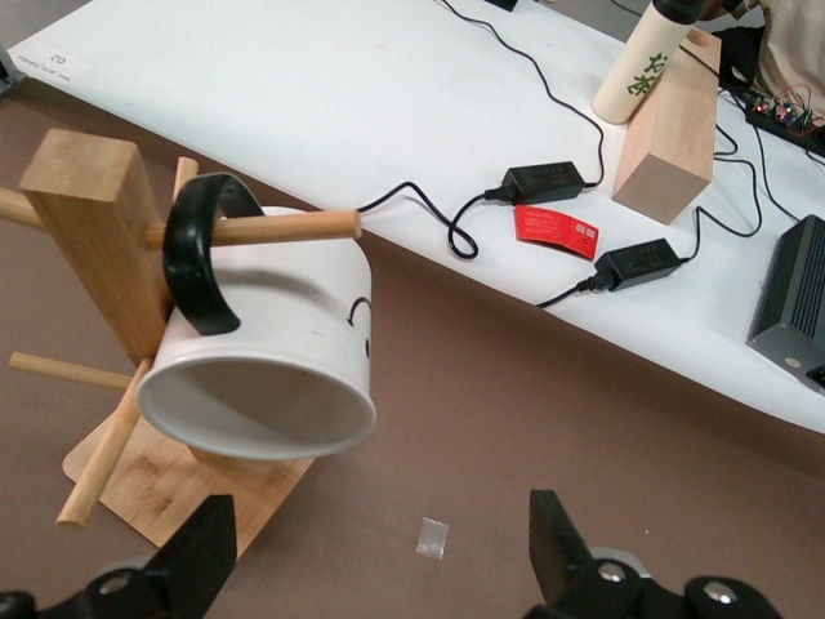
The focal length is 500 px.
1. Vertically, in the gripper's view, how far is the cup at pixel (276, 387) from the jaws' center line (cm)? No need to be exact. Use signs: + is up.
2
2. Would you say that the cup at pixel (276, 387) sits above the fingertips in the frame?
yes
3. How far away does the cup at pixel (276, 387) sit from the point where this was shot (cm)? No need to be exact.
25
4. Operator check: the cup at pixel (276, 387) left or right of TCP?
left
